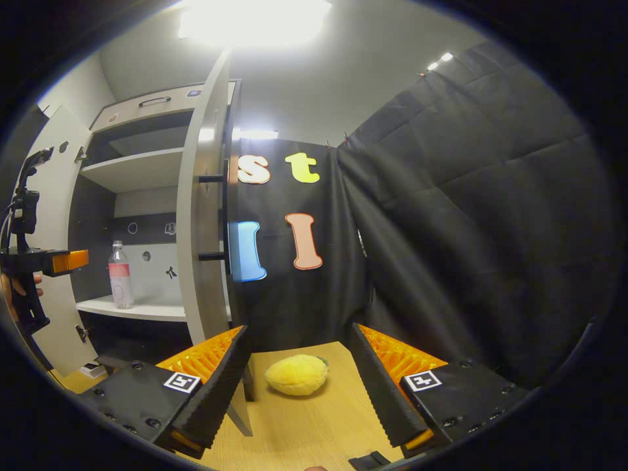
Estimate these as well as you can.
Input: How far would I have to move to get from the surface at (291, 236) to the surface at (209, 388) in a straight line?
Output: 95.2 centimetres.
Input: What's the spatial distance between the surface at (288, 260) and the surface at (465, 248)?
Output: 76.0 centimetres.
Input: In terms of distance from the camera, does the surface at (300, 152) exceed the surface at (209, 388)?
Output: Yes.
Input: Need depth of the surface at (291, 236) from the camera.
Output: 100.7 centimetres.
Input: Could you work out the distance between the surface at (155, 342) and the surface at (135, 157)?
Output: 72.6 centimetres.
Input: Give me the range from the camera to the surface at (288, 260).
Output: 96.2 centimetres.
Input: Distance of the surface at (465, 248) from the lens?
Output: 59.9 centimetres.
Input: How far off is the surface at (135, 157) from whoever took this picture?
Output: 38.7 centimetres.
